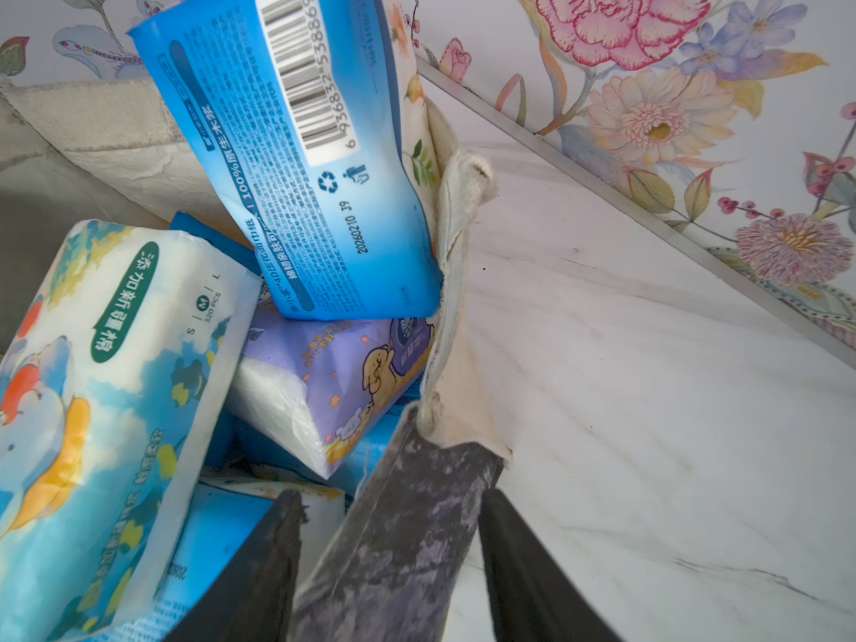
**Question:** In the end effector's frame, where vertically is the blue-and-white pack at (x=288, y=83) compared with the gripper's line of pointing? [m] Roughly is fine.
**Answer:** 0.10 m up.

**Question:** teleop check: sideways distance from claw to the blue-and-white pack at (x=288, y=83)? [m] Roughly is fine.
**Answer:** 0.03 m to the left.

**Question:** Along the approach vector, what's the offset from the TCP to the blue-and-white pack at (x=288, y=83)? [m] Roughly is fine.
**Answer:** 0.06 m.

